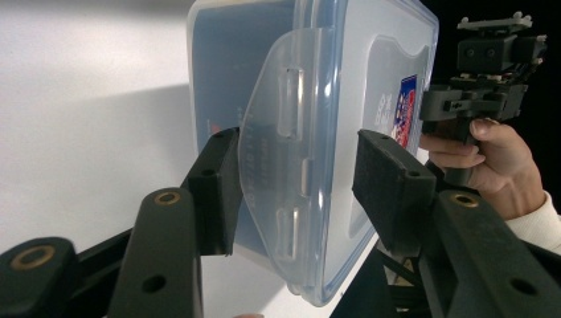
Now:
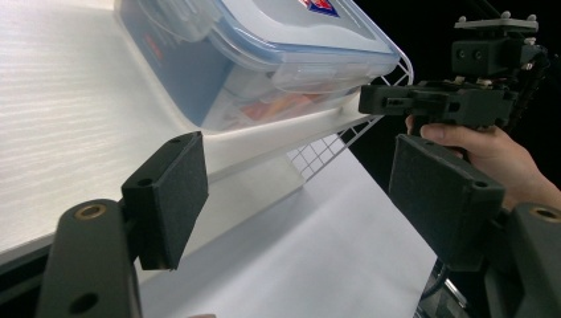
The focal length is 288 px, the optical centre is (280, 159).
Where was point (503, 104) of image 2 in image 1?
moved
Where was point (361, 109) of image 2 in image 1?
moved
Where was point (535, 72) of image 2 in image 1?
moved
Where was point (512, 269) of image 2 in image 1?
on the gripper
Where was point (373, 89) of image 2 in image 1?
moved
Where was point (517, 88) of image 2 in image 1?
moved
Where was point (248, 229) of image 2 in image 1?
out of view
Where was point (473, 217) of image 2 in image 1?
on the gripper
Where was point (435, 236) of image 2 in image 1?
on the gripper
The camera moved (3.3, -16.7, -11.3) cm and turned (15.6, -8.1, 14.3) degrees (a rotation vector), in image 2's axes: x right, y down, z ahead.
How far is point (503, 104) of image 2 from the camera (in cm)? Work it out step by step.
Same point in image 1: it moved, so can't triangulate
Depth by eye ≈ 23.5 cm
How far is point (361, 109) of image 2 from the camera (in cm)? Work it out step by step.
Same point in image 1: it moved, so can't triangulate
Depth by eye ≈ 24.5 cm
